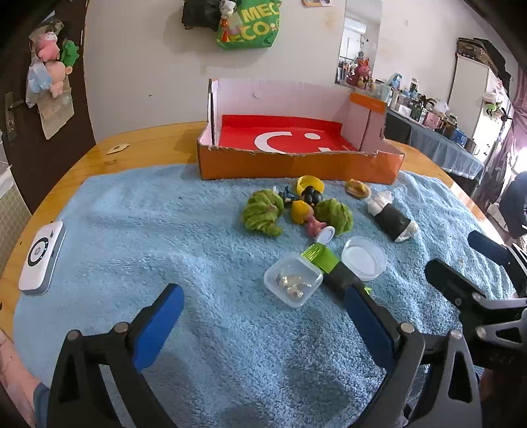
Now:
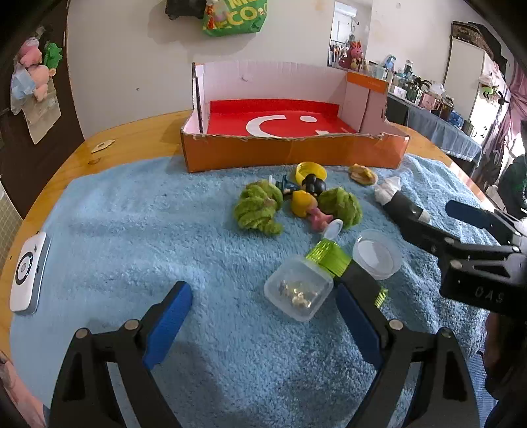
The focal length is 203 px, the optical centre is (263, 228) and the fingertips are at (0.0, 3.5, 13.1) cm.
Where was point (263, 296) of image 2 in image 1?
[263, 286]
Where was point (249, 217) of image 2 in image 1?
[254, 219]
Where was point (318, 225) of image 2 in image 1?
[313, 231]
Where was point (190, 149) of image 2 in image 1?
[205, 159]
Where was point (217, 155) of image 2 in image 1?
[228, 165]
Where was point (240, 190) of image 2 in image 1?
[247, 197]
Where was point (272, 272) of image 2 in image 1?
[271, 265]
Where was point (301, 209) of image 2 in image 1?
[299, 216]
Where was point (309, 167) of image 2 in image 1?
[309, 180]
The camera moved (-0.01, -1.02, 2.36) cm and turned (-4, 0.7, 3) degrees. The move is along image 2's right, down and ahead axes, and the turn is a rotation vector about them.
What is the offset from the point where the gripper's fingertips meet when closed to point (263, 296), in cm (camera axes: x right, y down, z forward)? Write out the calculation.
In image 1: (263, 286)
Lens distortion: small
With the camera's turn undone = (263, 286) rotated by (4, -0.7, -3) degrees = (263, 271)
Disparity in y = 271 − 296 = -25 px
Pixels from centre = 271 − 228 = 43 px
Depth = (focal length × move down − pixels from centre × move ahead) ÷ disparity = (203 × (-1.02) − 43 × 2.36) ÷ (-25) = (-207.06 − 101.48) ÷ (-25) = -308.54 ÷ (-25) = 12.3 cm
Right of the camera ≈ 0.0 cm
Down from the camera ≈ 4.3 cm
From the fingertips = (right, down, depth) − fingertips = (0.0, 4.3, 12.3) − (0.0, 3.5, 13.1) = (0.0, 0.8, -0.8) cm
Between the fingers? yes
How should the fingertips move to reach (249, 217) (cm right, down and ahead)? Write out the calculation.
In image 1: (254, 219)
Lens distortion: small
With the camera's turn undone = (254, 219) rotated by (4, -0.7, -3) degrees = (251, 205)
Disparity in y = 205 − 217 = -12 px
Pixels from centre = 205 − 228 = -23 px
Depth = (focal length × move down − pixels from centre × move ahead) ÷ disparity = (203 × (-1.02) − (-23) × 2.36) ÷ (-12) = (-207.06 − (-54.28)) ÷ (-12) = -152.78 ÷ (-12) = 12.7 cm
Right of the camera = (x − centre x) × depth ÷ focal length = (249 − 263) × 12.7 ÷ 203 = -0.9 cm
Down from the camera = (y − centre y) × depth ÷ focal length = (217 − 228) × 12.7 ÷ 203 = -0.7 cm
From the fingertips = (right, down, depth) − fingertips = (-0.9, -0.7, 12.7) − (0.0, 3.5, 13.1) = (-0.9, -4.2, -0.4) cm
Between the fingers? no
